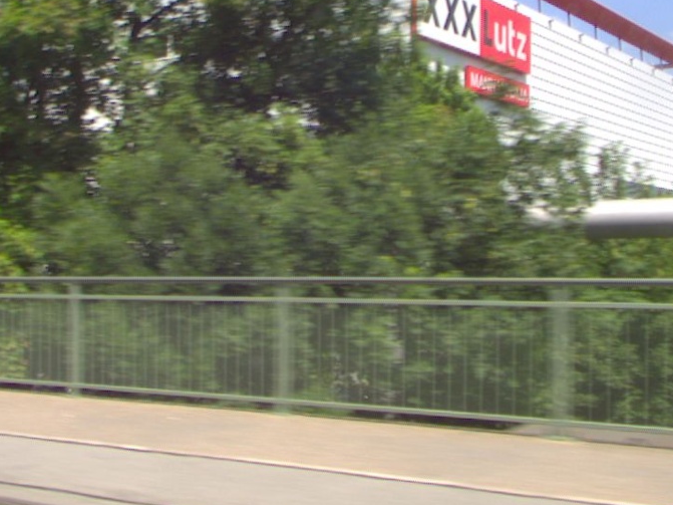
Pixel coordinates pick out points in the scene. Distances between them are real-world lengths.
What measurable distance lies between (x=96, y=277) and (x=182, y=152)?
9.22 ft

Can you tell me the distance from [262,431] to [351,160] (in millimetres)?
7444

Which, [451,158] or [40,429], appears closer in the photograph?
[40,429]

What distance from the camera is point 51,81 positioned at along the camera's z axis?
18.2m

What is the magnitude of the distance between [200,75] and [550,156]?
5.64 meters

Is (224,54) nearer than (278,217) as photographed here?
No

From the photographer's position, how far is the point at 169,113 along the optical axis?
14.1m

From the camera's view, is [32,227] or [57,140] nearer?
[32,227]

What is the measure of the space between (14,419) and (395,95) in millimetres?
9440

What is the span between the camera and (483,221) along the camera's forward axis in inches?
545

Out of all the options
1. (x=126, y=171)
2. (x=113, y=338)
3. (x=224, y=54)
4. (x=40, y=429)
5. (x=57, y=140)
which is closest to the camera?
(x=40, y=429)

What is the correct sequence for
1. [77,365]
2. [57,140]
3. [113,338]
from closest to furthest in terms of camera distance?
[77,365]
[113,338]
[57,140]

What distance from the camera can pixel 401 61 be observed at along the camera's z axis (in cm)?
1681

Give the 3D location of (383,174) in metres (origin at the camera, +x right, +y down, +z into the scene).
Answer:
(0.60, -1.03, 13.54)

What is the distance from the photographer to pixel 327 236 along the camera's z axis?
12.6 meters

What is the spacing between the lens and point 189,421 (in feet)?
27.0

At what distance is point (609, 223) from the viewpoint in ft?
80.4

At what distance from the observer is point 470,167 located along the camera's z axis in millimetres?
14262

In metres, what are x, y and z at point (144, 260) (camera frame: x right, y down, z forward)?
(-2.37, 0.10, 11.98)

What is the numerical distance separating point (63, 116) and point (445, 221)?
8271 millimetres

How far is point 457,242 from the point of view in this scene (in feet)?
46.3

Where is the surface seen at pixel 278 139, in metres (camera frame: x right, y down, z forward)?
(-0.92, -1.69, 15.29)

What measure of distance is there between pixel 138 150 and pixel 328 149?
9.88ft
